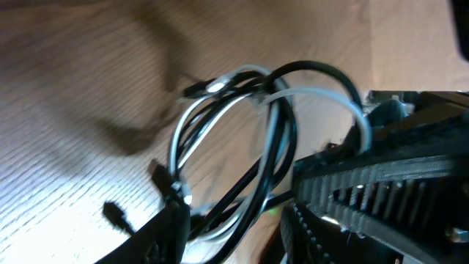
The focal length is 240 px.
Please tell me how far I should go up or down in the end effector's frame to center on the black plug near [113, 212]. Down by 0.068 m
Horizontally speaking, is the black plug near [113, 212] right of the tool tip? No
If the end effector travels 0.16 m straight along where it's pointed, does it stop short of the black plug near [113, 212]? No
